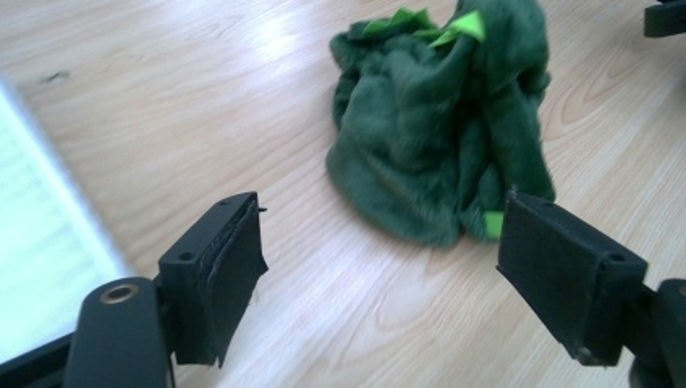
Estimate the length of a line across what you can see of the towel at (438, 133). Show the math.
Actual size ~ 12.6 cm
Opposite edges: (435, 27), (442, 245)
Size in pixels = sqrt((442 - 435)**2 + (245 - 27)**2) = 218 px
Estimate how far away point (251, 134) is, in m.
0.25
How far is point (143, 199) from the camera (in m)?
0.22
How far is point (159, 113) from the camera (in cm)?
25.8
